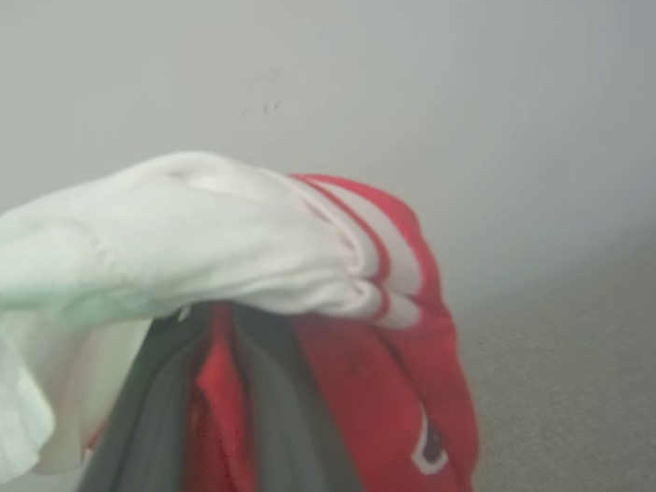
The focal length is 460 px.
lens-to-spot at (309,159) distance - 50 cm
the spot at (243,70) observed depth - 44 cm
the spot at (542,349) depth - 44 cm
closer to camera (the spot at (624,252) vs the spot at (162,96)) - the spot at (162,96)
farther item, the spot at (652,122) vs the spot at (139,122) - the spot at (652,122)
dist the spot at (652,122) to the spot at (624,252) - 16 cm
